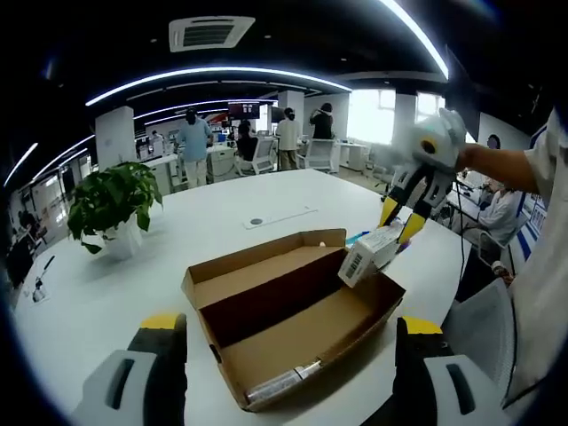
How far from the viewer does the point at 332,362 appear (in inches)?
7.46

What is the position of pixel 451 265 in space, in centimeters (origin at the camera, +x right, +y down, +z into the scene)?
(50.0, 10.7, 42.7)

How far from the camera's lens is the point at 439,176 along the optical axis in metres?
0.195

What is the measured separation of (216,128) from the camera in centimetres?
520.0

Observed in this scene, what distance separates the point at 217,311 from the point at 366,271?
0.212 m

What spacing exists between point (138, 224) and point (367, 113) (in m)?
5.468

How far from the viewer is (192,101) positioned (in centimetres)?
430.9

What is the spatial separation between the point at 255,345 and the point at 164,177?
309.2 centimetres

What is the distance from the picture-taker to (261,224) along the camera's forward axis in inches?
23.91

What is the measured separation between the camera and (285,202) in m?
0.767

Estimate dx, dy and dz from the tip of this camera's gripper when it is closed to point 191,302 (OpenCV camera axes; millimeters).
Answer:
(-140, 48, 97)

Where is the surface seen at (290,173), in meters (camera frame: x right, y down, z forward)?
(-0.016, -0.385, 1.194)

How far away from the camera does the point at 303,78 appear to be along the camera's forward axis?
3750mm

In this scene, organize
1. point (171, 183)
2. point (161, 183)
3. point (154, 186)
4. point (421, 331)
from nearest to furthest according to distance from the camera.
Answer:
1. point (421, 331)
2. point (154, 186)
3. point (161, 183)
4. point (171, 183)

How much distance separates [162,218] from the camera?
2.108 feet

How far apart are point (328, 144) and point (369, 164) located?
2.228m

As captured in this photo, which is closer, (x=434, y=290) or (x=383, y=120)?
(x=434, y=290)

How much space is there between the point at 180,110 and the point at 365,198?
693.6 centimetres

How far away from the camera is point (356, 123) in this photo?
176.92 inches

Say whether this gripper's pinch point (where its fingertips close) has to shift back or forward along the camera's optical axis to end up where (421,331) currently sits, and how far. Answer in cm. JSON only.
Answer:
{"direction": "back", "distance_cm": 5.1}

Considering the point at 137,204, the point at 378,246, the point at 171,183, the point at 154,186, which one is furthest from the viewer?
the point at 171,183

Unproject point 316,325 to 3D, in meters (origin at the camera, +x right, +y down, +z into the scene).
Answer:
(0.042, 0.166, 0.303)

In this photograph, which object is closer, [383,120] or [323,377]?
[323,377]

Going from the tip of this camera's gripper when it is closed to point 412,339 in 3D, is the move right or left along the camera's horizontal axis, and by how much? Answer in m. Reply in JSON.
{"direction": "right", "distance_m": 0.063}

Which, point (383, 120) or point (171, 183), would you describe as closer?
point (171, 183)

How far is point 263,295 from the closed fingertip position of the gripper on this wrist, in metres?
0.174

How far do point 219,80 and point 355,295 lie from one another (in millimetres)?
5373
